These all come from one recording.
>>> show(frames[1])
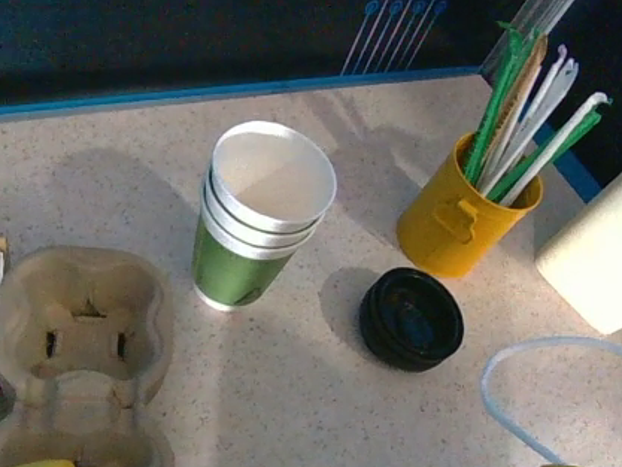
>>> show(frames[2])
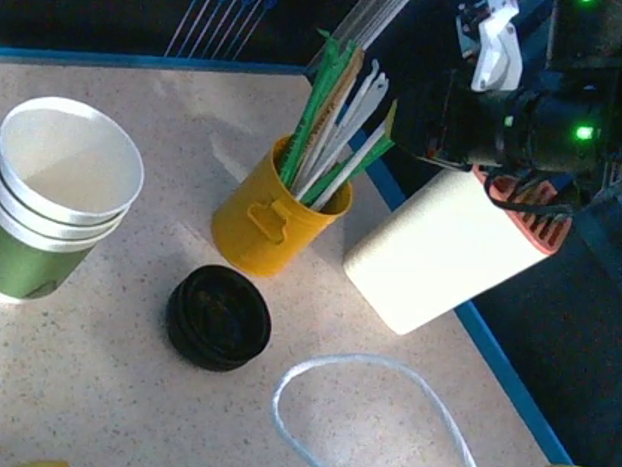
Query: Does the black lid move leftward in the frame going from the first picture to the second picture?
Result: yes
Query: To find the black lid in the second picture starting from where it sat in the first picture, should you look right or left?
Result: left
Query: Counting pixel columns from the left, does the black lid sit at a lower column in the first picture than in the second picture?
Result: no
